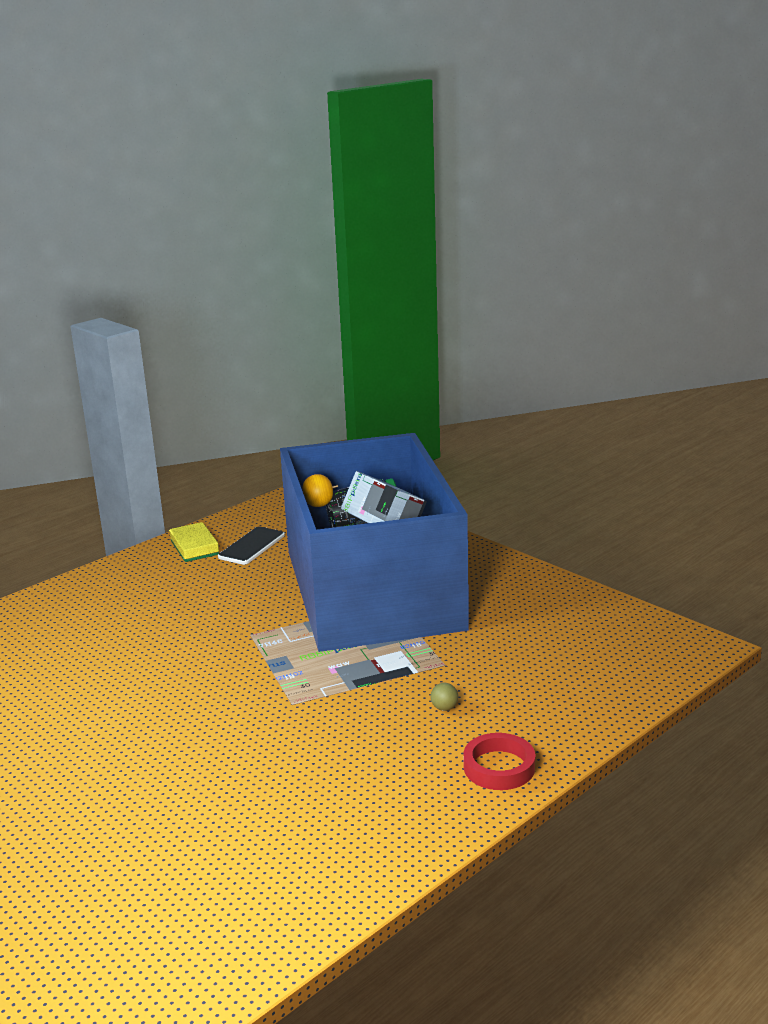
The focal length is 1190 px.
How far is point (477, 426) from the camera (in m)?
4.95
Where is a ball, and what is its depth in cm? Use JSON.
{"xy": [444, 696], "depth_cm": 180.5}
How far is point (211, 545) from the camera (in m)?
2.32
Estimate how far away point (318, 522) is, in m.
2.31
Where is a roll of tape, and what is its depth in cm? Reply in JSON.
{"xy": [499, 776], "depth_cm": 164.2}
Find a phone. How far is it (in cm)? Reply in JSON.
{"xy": [251, 545], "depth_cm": 235.2}
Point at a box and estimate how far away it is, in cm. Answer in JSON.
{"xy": [380, 500], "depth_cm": 204.9}
